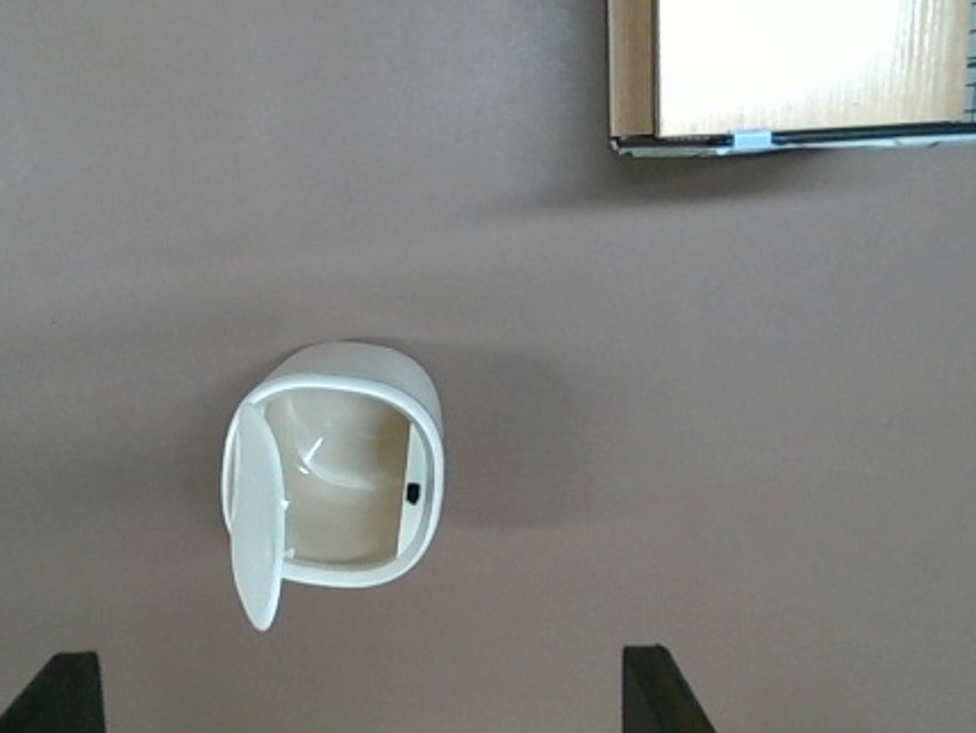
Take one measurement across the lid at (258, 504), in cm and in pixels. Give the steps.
Real span ≈ 12.7 cm
Opposite edges: (258, 410), (258, 627)
Apparent span = 627 - 410 = 217 px
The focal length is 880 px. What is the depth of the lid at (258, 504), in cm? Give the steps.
Depth = focal length × real span / apparent span = 880 × 12.7 / 217 = 51.5 cm
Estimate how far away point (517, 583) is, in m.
0.676
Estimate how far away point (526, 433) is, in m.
0.650
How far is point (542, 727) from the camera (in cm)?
70.1
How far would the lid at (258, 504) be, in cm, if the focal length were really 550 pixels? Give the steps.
Depth = focal length × real span / apparent span = 550 × 12.7 / 217 = 32.2 cm
